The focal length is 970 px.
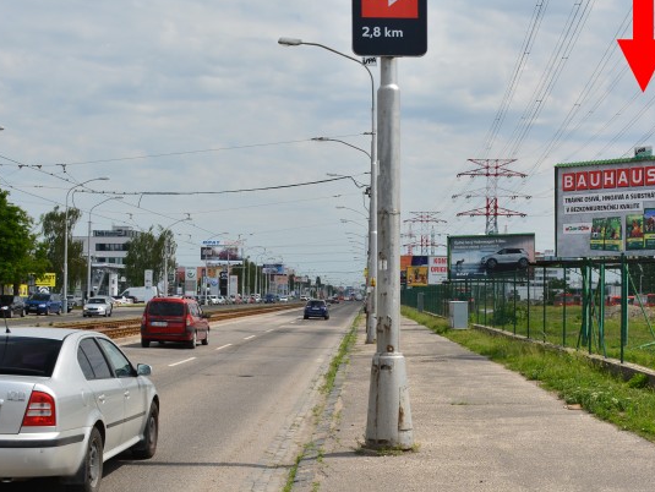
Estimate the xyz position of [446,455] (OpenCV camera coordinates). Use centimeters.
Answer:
(122, 215, 979)

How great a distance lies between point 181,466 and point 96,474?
1.73 metres

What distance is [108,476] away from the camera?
9.12 m

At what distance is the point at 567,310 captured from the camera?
26.3 metres

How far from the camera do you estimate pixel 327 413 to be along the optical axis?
46.8 ft

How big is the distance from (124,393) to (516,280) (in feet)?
69.5

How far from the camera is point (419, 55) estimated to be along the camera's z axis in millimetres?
10275

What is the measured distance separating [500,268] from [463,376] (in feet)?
153

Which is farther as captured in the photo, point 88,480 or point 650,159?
point 650,159

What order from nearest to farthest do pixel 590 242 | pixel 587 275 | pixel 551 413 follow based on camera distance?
pixel 551 413 < pixel 587 275 < pixel 590 242

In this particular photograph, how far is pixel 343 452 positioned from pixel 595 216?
19.8m

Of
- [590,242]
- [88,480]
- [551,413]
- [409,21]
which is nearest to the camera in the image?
[88,480]

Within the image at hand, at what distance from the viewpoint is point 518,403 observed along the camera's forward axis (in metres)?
14.5

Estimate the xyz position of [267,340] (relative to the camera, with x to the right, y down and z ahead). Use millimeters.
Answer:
(-2332, 3698, 37601)

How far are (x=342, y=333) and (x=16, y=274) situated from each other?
3775 centimetres

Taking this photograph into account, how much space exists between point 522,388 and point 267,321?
47.2 metres

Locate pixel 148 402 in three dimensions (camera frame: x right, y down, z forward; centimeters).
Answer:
(-185, 162, 1001)

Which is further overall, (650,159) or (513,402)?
(650,159)

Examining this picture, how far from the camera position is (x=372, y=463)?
943 centimetres

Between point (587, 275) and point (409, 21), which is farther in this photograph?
point (587, 275)

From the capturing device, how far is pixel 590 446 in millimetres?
10269

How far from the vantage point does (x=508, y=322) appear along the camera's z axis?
35.2 meters

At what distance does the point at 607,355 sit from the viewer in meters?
20.0
